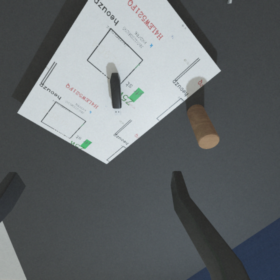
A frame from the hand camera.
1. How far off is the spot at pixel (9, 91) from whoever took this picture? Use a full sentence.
The distance between the lens and the spot at pixel (9, 91) is 249 mm.
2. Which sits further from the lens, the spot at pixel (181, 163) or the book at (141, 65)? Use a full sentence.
Of the book at (141, 65) and the spot at pixel (181, 163), the camera is farther from the spot at pixel (181, 163).
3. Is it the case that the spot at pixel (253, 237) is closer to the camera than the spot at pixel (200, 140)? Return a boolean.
false
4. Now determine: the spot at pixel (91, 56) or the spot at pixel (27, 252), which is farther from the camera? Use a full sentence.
Comparing how far the spot at pixel (91, 56) and the spot at pixel (27, 252) are from the camera, the farther is the spot at pixel (27, 252).
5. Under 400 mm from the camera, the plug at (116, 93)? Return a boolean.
true
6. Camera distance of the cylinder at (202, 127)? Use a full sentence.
The cylinder at (202, 127) appears at a camera distance of 227 mm.
